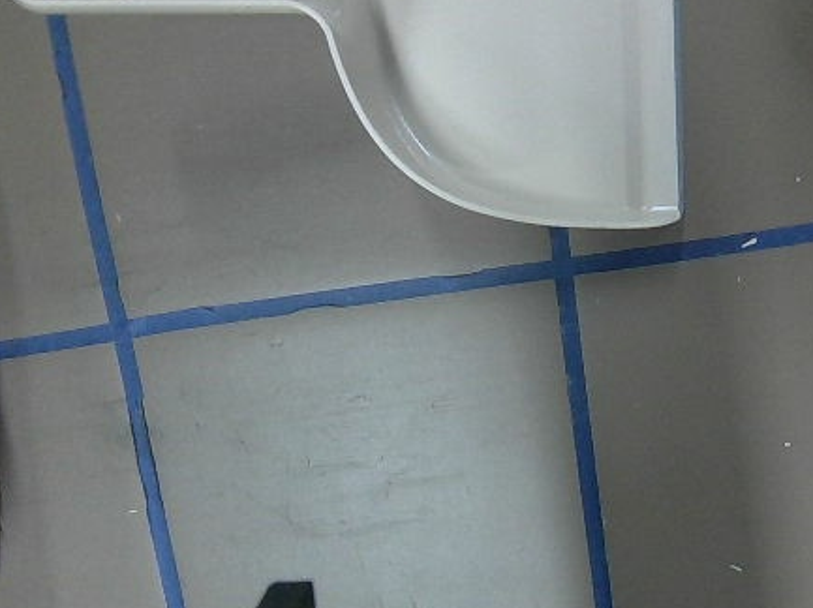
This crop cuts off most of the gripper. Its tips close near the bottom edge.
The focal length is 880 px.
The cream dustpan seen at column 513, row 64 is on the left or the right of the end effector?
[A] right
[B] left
B

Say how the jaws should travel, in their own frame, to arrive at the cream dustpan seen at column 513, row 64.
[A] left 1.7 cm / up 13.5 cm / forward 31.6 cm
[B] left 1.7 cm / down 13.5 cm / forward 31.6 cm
A

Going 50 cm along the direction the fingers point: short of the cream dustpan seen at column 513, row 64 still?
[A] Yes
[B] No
B

